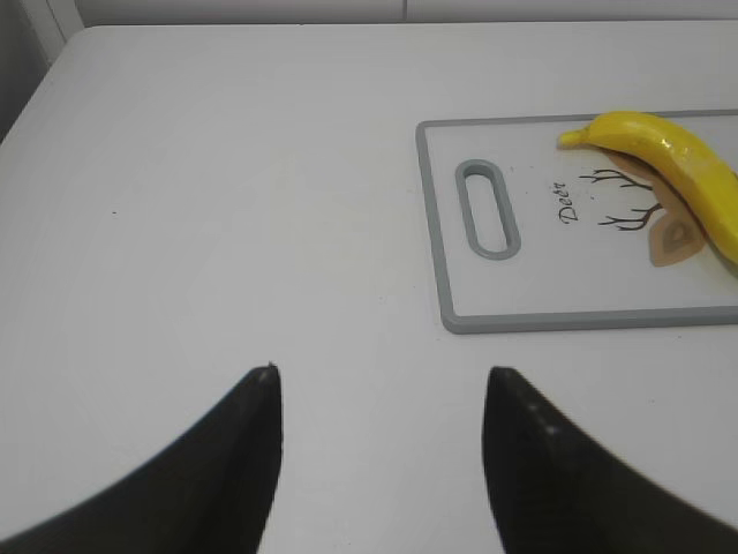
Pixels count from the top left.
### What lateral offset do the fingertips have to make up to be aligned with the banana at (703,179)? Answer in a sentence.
Measured left/right from the fingertips, the banana at (703,179) sits 25 centimetres right.

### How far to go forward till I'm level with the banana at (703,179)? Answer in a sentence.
The approach-axis offset between the TCP and the banana at (703,179) is 33 centimetres.

